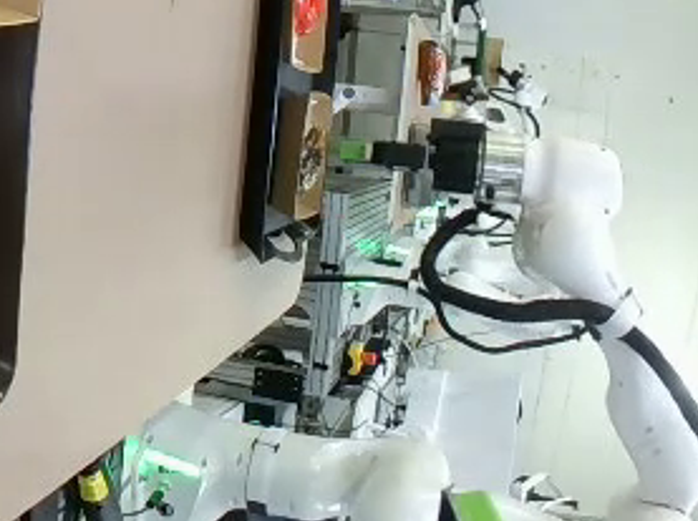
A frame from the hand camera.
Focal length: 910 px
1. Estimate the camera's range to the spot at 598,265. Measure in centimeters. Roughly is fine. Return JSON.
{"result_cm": 104}
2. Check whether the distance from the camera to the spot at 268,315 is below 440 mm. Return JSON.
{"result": false}
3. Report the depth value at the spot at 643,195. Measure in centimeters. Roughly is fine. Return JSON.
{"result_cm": 491}
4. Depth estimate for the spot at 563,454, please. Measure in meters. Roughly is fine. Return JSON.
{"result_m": 4.60}
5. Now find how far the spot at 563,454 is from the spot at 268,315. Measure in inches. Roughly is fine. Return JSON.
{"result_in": 151}
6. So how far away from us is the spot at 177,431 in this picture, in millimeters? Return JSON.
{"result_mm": 1161}
